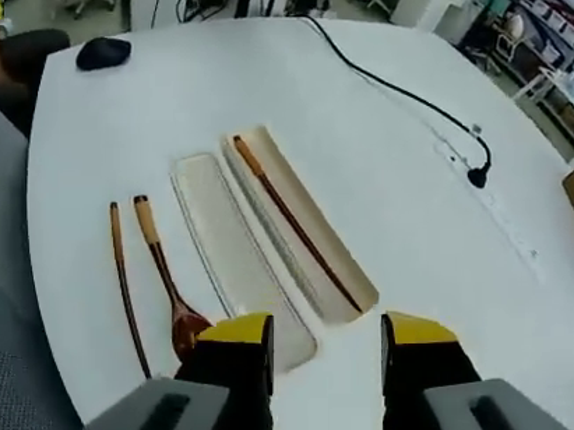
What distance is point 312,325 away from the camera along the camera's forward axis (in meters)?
0.253

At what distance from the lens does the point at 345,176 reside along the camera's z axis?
0.356m

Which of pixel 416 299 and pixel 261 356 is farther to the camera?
pixel 416 299

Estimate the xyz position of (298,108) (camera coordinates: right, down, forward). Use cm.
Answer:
(1.4, -15.3, 40.4)

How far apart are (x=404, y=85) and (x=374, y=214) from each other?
34.9 centimetres

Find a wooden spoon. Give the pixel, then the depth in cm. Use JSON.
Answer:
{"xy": [161, 274], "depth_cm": 24.4}

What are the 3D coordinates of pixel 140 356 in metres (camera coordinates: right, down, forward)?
(-0.124, 0.119, 0.204)

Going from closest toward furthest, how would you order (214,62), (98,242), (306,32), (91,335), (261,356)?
(261,356), (91,335), (98,242), (214,62), (306,32)

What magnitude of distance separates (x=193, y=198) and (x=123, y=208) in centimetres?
7.5

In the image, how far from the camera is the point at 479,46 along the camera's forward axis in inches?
121.64

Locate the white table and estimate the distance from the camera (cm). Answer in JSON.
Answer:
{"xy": [404, 158], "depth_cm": 40.1}

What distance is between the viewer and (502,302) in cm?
30.5

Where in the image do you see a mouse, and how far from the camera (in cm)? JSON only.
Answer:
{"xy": [104, 53], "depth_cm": 35.1}

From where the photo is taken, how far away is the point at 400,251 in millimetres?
315

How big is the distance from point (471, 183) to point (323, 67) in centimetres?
33.1

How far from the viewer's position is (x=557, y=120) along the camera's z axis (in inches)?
117.06

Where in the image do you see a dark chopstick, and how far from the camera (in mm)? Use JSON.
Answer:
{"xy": [285, 214], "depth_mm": 296}

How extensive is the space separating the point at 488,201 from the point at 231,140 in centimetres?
40.3

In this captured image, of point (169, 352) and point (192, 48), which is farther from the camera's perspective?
point (192, 48)

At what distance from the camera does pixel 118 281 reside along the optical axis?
9.09 inches

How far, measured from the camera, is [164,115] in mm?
341
